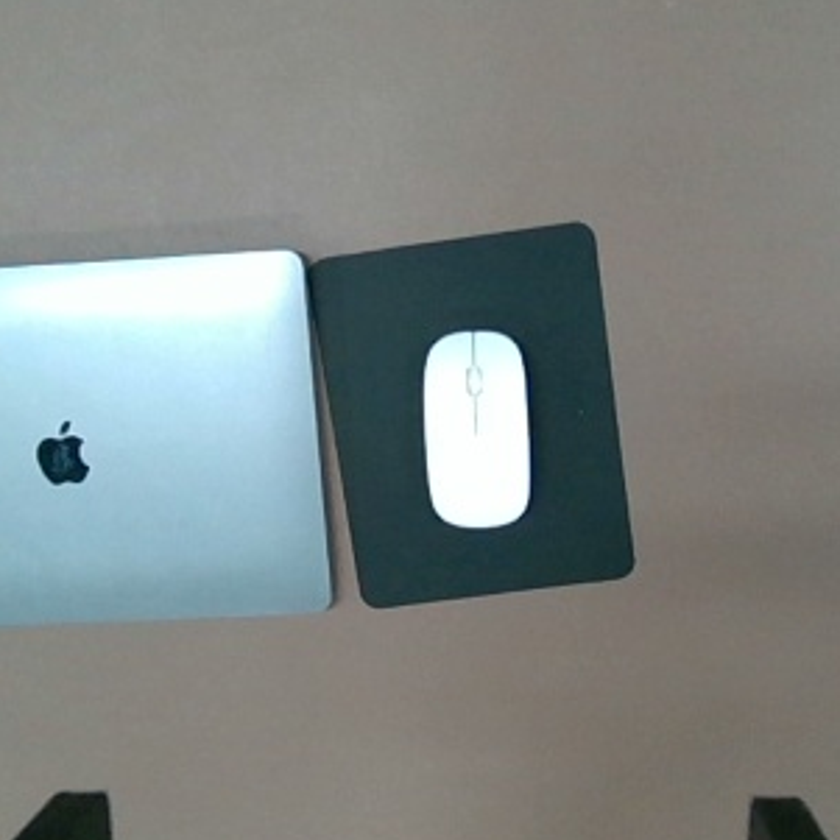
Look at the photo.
Should the robot plan a narrower path for the silver laptop than for the white mouse? no
Sorting the image centre and the silver laptop by x ascending, which comes first, the object or the centre? the object
Which item needs a wide doorway for the arm to carry it through, the white mouse or the silver laptop? the silver laptop
Would the claim 'the white mouse sits to the left of the silver laptop from the camera's view' be accurate? no
